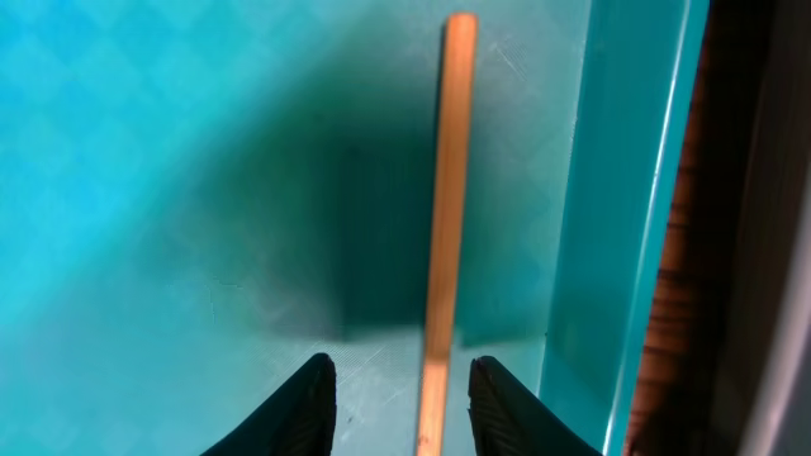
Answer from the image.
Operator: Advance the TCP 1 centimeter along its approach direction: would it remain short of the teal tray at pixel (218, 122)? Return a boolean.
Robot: True
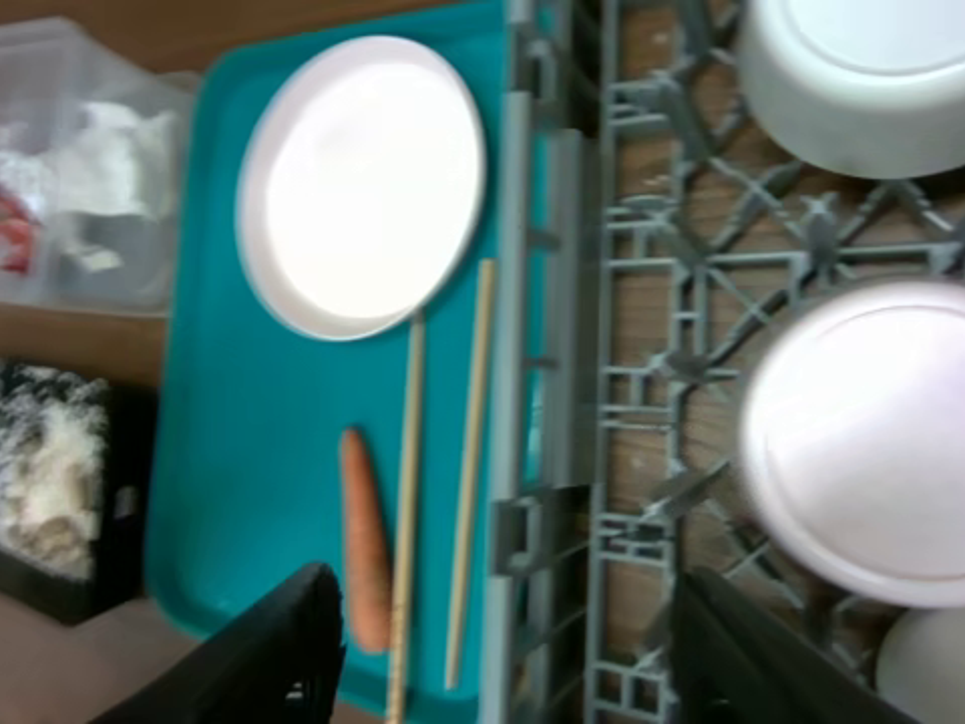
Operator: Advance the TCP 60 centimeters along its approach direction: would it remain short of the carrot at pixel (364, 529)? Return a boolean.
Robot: False
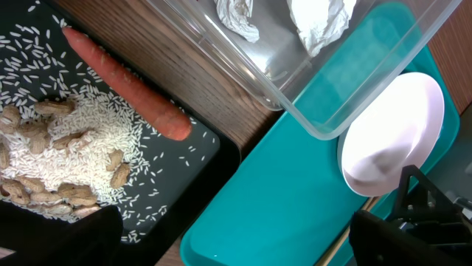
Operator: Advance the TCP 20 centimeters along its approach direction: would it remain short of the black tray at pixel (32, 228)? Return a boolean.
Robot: False
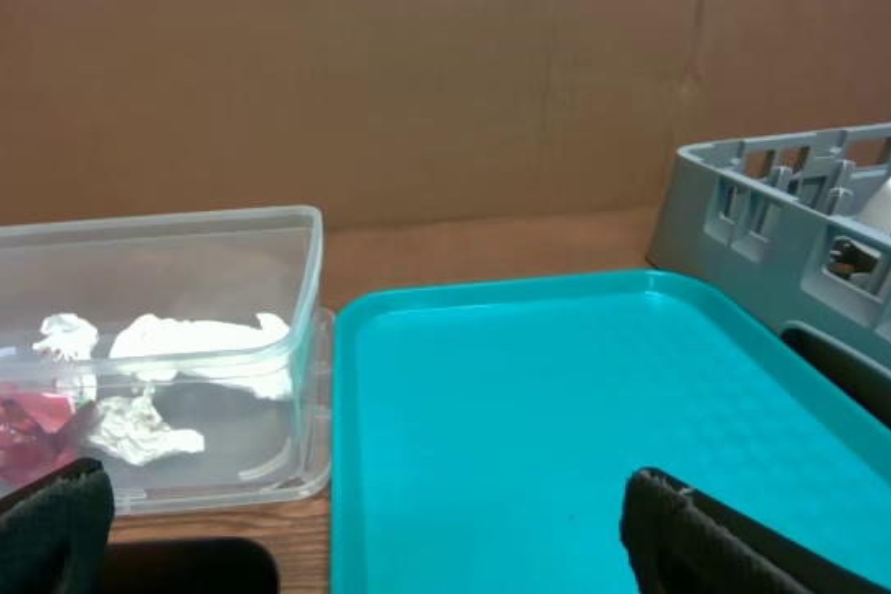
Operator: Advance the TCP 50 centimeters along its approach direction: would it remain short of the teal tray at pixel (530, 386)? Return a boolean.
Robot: False
